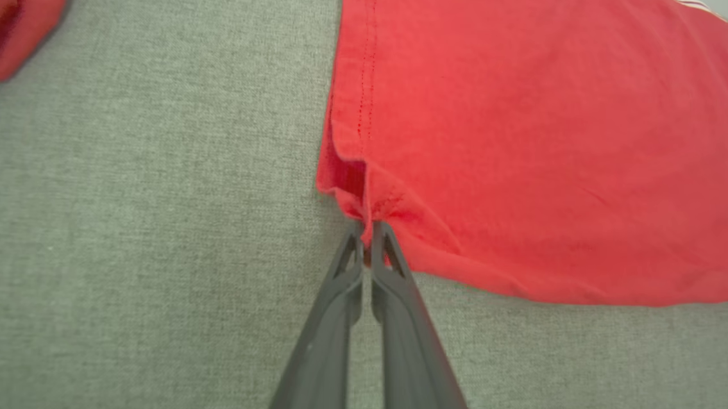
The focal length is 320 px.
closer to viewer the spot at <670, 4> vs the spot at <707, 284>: spot at <707, 284>
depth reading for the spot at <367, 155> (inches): 5
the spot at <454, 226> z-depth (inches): 5
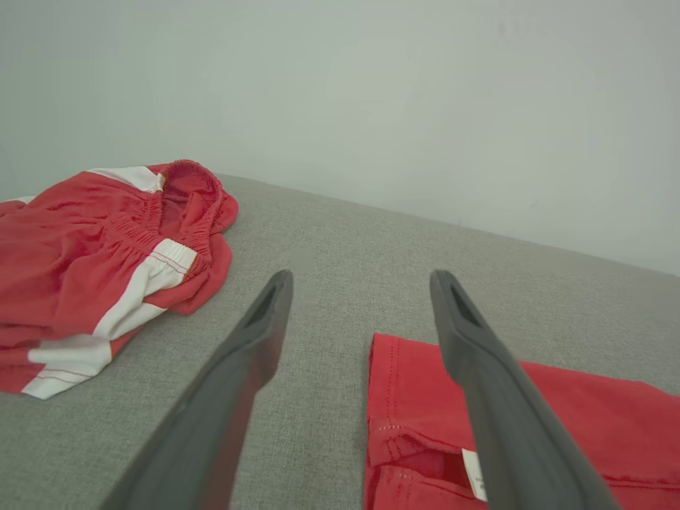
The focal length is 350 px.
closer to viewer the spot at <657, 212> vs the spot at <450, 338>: spot at <450, 338>
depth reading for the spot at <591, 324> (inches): 13
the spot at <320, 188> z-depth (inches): 25
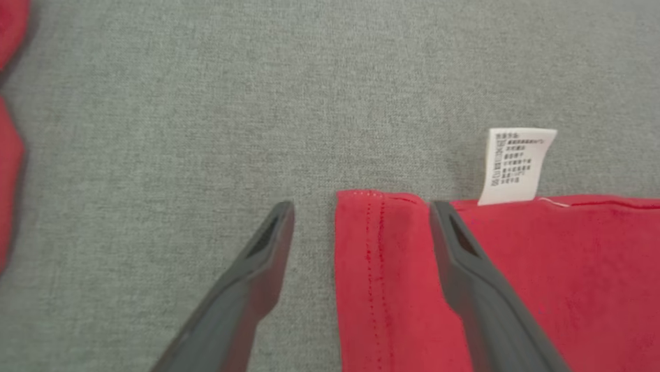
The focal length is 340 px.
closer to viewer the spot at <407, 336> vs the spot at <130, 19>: spot at <407, 336>
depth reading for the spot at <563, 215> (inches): 5
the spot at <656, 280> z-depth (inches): 5
